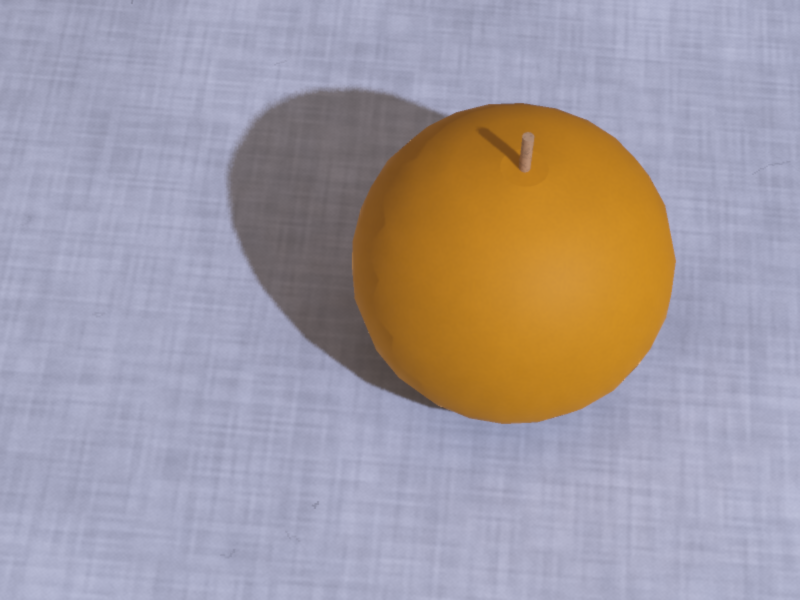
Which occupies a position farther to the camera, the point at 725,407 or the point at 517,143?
the point at 725,407

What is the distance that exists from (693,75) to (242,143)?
12.0 centimetres

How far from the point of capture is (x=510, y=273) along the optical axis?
462 millimetres

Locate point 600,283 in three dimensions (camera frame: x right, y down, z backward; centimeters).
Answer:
(4.2, -0.4, -46.7)

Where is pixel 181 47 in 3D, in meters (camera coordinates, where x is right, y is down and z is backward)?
(-0.057, -0.066, -0.579)

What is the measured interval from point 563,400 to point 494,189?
0.05 meters

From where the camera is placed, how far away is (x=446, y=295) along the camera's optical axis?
466 mm

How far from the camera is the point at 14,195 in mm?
548

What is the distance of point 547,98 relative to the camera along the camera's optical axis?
1.880 feet

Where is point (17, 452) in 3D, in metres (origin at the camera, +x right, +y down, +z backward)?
(-0.087, 0.035, -0.503)

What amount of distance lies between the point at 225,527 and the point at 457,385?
63 mm

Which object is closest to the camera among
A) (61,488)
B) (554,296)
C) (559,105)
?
(554,296)

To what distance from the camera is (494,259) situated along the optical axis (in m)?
0.46

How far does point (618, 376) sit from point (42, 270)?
0.478 feet

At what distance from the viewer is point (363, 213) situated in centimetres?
49.0

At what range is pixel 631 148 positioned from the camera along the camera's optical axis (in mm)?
564

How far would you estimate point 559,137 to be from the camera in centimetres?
47.9

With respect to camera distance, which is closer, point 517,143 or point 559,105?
point 517,143

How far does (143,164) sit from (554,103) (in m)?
0.11

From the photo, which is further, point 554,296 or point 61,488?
point 61,488

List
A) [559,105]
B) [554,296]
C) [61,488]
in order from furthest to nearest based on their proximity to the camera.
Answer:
1. [559,105]
2. [61,488]
3. [554,296]

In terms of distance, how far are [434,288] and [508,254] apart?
0.058 ft

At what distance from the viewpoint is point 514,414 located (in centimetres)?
48.4
